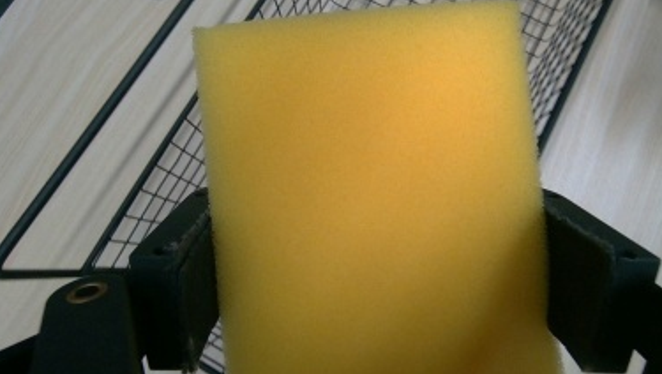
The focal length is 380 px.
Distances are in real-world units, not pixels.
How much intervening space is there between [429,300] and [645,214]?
0.236 m

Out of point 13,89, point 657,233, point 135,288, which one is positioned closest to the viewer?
point 135,288

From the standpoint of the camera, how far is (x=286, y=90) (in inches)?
2.75

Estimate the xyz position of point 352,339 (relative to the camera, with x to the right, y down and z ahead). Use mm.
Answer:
(4, 30, 74)

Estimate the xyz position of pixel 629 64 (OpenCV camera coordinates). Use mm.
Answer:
(201, -83, 251)

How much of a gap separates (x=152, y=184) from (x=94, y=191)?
39mm

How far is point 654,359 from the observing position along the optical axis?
6.3 cm

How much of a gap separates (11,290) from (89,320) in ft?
0.811

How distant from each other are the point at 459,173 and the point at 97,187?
249mm

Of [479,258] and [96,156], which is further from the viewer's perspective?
[96,156]

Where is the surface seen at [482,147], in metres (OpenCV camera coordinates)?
(0.029, -0.008, 0.072)

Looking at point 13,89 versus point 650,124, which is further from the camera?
point 13,89

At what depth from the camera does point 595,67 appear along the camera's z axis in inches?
9.90

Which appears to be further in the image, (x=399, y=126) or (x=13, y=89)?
(x=13, y=89)

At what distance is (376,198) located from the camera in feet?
0.234

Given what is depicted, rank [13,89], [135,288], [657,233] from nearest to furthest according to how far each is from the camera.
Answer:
[135,288] → [657,233] → [13,89]

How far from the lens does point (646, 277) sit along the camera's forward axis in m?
0.063

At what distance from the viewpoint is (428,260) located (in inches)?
2.86

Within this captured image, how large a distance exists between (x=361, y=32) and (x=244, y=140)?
0.029 meters

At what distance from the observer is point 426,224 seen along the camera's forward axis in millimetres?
72

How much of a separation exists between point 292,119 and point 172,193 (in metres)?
0.199

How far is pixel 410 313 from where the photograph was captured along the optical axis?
74 mm

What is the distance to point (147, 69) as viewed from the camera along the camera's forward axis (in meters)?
0.263
